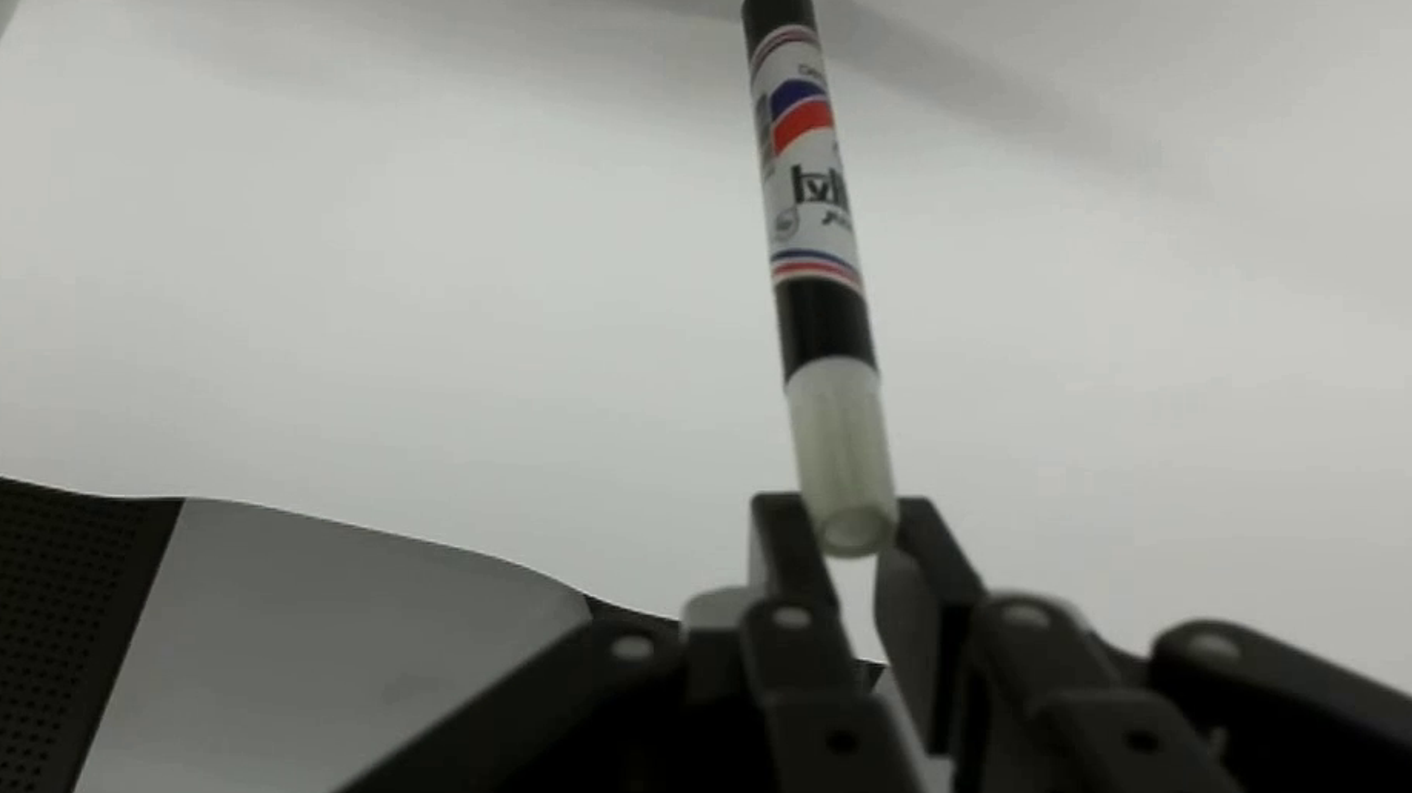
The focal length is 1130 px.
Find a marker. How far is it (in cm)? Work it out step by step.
Pixel: (808, 209)
Edges: (771, 273), (858, 260)
Apparent size = √((858 − 771)² + (273 − 260)²) = 88 px
Actual size ≈ 1.4 cm
Distance from the camera = focal length × actual size ÷ apparent size = 1130 × 1.4 ÷ 88 = 18.0 cm
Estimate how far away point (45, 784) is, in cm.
73.0
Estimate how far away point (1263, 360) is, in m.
0.341
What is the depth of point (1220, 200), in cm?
28.9
